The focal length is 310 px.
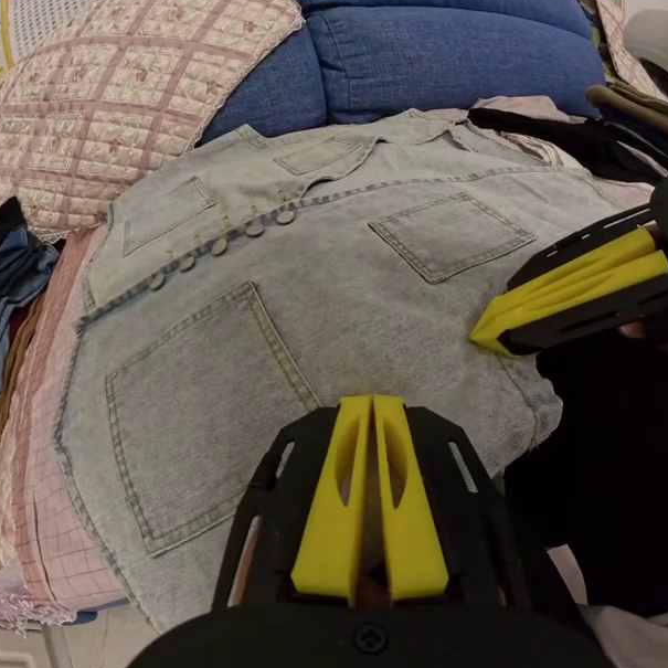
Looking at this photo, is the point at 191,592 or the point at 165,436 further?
the point at 165,436

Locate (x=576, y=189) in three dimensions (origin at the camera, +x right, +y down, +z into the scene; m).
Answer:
(0.477, -0.331, 0.491)

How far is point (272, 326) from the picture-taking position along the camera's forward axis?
0.38 metres

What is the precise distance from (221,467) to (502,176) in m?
0.68

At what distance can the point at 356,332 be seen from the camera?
1.155 ft

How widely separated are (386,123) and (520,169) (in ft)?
1.82

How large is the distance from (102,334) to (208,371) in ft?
0.95

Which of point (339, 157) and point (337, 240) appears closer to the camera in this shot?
point (337, 240)

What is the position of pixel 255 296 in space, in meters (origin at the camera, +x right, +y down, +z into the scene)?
(-0.104, -0.052, 0.414)

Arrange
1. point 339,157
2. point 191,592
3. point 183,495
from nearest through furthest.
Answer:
point 191,592 < point 183,495 < point 339,157

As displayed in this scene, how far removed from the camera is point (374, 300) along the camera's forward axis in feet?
1.24

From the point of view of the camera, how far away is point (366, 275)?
408 mm

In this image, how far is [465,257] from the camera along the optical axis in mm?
401

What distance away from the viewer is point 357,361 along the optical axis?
0.33 m

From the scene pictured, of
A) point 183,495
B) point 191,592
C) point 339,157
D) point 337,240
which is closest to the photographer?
point 191,592

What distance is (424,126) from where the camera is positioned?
824mm

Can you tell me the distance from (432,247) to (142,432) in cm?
44.3

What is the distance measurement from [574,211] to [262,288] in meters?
0.56

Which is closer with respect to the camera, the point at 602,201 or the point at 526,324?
the point at 526,324

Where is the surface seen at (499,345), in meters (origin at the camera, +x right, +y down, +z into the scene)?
(0.171, 0.006, 0.294)

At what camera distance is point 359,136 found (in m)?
0.76

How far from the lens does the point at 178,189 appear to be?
0.81m

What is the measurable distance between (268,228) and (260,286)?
0.626ft
